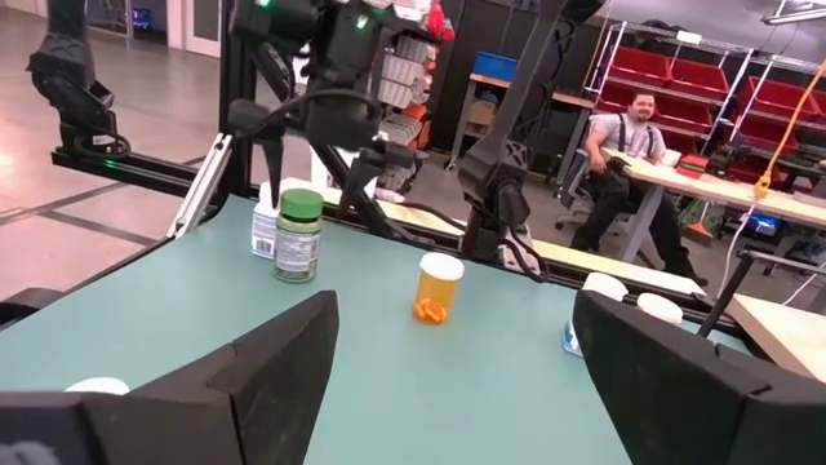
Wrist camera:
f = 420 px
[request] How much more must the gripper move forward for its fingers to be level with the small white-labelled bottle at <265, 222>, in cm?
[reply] 35cm.
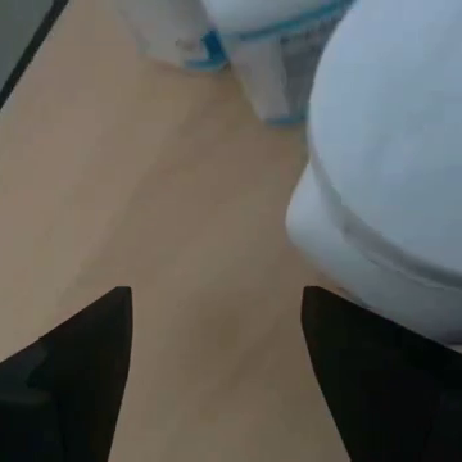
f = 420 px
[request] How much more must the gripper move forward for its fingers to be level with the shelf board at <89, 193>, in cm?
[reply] 5cm.
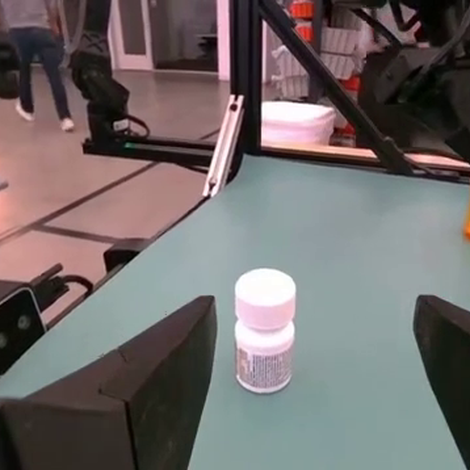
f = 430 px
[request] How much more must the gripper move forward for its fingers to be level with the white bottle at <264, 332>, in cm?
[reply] 10cm.
